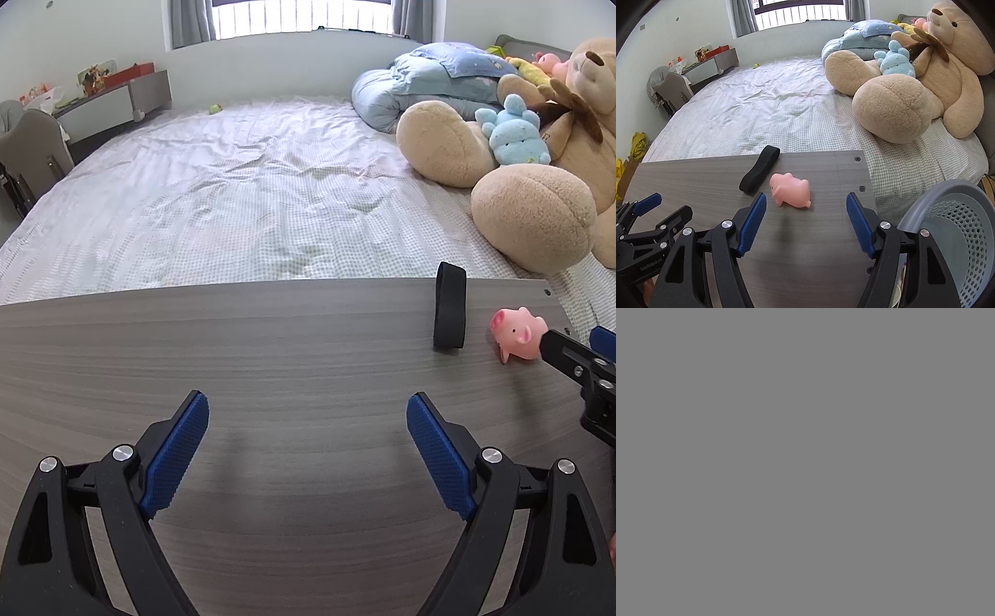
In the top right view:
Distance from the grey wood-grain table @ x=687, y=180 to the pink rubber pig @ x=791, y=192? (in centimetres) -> 21.6cm
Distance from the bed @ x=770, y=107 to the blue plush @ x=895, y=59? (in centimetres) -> 54.0cm
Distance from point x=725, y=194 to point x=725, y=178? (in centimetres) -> 2.8cm
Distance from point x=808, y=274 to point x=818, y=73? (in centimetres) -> 91.0cm
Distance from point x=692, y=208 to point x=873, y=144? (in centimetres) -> 40.5cm
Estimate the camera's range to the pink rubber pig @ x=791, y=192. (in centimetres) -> 14.1cm
